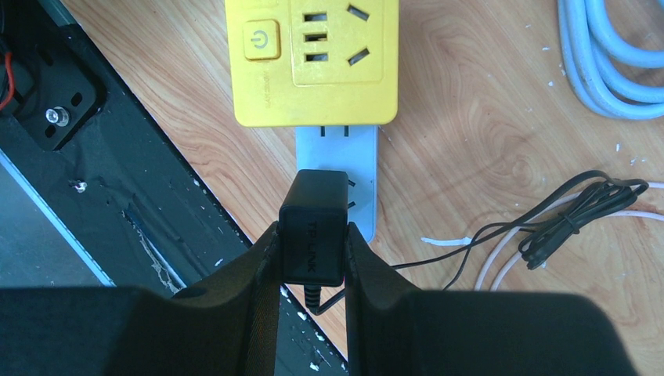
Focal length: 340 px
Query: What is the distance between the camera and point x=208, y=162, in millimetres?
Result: 228 millimetres from the camera.
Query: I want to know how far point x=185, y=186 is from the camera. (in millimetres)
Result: Depth: 235 millimetres.
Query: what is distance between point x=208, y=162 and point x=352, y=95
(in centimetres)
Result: Roughly 14.5 centimetres in a straight line.
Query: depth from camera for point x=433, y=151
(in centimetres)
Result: Maybe 19.6 centimetres.
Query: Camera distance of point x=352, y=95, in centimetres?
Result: About 11.4 centimetres.
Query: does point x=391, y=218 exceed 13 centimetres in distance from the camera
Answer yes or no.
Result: yes
